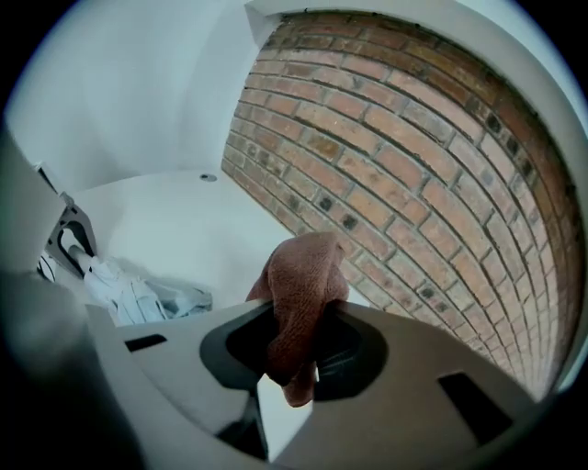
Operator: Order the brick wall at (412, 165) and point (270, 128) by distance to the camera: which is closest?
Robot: the brick wall at (412, 165)
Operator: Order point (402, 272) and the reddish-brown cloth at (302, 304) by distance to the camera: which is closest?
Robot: the reddish-brown cloth at (302, 304)
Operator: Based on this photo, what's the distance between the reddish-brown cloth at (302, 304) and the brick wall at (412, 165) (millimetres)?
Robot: Estimated: 342 mm.
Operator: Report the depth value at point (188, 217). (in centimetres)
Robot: The depth is 32.3 cm.
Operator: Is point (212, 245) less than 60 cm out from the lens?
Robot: Yep
